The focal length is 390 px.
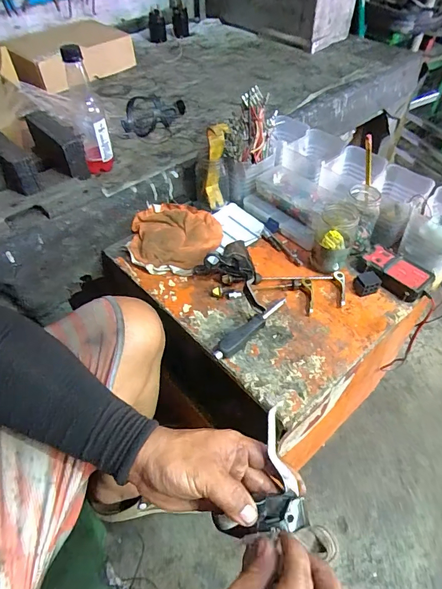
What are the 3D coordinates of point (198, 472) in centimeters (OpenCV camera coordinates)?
(-2.1, 16.1, 35.2)

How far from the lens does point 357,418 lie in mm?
967

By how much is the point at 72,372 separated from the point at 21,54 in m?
0.839

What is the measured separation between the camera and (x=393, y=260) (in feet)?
2.069

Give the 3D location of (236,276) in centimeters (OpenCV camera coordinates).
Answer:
(2.5, -2.9, 62.7)

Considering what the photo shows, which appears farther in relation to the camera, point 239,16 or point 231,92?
point 239,16

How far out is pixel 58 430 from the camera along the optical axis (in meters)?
0.399

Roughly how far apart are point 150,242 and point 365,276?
36.2cm

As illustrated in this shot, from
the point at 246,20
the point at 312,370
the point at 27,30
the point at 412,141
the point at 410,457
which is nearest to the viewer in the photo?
the point at 312,370

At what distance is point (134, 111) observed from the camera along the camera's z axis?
865 mm

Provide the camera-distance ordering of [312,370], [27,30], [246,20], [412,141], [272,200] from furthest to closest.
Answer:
[412,141], [246,20], [27,30], [272,200], [312,370]

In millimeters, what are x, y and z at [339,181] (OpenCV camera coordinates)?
(212, -203, 697)

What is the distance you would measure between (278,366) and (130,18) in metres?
1.194

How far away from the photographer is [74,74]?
609 mm

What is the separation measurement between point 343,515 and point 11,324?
0.762m

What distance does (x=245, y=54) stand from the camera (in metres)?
1.128

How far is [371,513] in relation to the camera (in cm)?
82.5

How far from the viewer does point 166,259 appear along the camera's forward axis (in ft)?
2.156

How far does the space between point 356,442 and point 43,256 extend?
2.613 feet

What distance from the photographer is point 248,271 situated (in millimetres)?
617

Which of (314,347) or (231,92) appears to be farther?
(231,92)

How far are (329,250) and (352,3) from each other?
0.932 metres

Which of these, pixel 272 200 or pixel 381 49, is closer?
pixel 272 200
